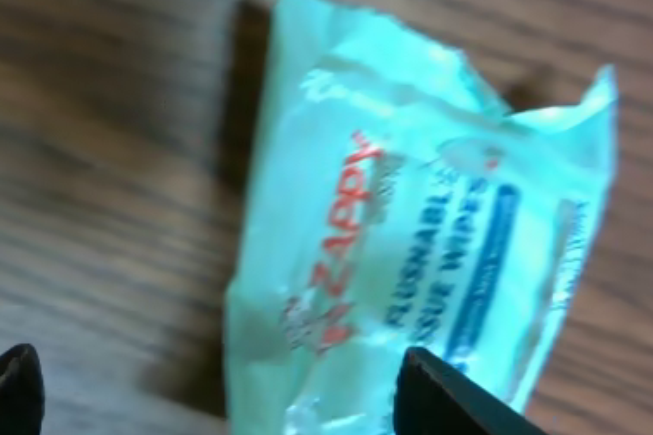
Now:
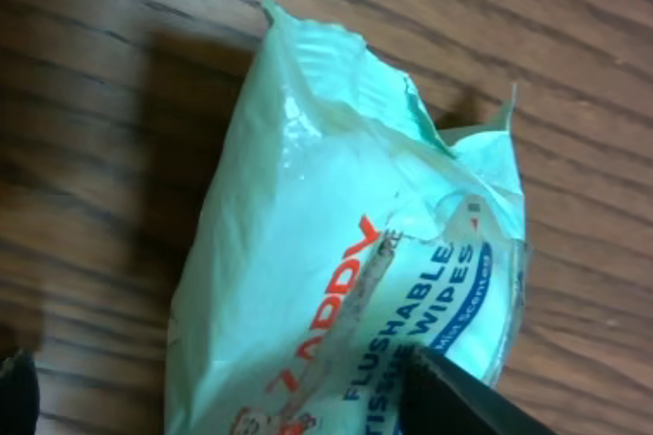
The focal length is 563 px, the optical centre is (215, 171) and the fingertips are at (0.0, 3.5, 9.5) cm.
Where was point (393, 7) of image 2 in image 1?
[482, 6]
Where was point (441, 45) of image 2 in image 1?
[529, 36]
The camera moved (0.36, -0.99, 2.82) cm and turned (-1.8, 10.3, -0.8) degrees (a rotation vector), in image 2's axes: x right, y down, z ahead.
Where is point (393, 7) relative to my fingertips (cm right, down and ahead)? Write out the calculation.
In image 1: (482, 6)
Lens distortion: small, but there's too little parallax to triangulate reliably
Estimated depth ~ 11.3 cm
Right of the camera = (x - centre x) * depth / focal length = (393 - 215) * 11.3 / 563 = 3.6 cm
Down from the camera = (y - centre y) * depth / focal length = (7 - 171) * 11.3 / 563 = -3.3 cm
From the fingertips = (right, down, depth) - fingertips = (3.6, -3.3, 11.3) - (0.0, 3.5, 9.5) = (3.6, -6.8, 1.8) cm
Between the fingers? no
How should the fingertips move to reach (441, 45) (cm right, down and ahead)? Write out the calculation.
In image 1: (529, 36)
Lens distortion: small
With the camera's turn undone = (529, 36) rotated by (1.8, -10.3, 0.8) degrees = (411, 32)
Parallax in x = 411 - 441 = -30 px
Pixels from centre = 411 - 215 = 196 px
Depth = (focal length * move right - pixels from centre * move ahead) / parallax = (563 * 0.36 - 196 * 2.82) / (-30) = (202.68 - 552.72) / (-30) = -350.04 / (-30) = 11.7 cm
Right of the camera = (x - centre x) * depth / focal length = (441 - 215) * 11.7 / 563 = 4.7 cm
Down from the camera = (y - centre y) * depth / focal length = (45 - 171) * 11.7 / 563 = -2.6 cm
From the fingertips = (right, down, depth) - fingertips = (4.7, -2.6, 11.7) - (0.0, 3.5, 9.5) = (4.7, -6.1, 2.2) cm
Between the fingers? no
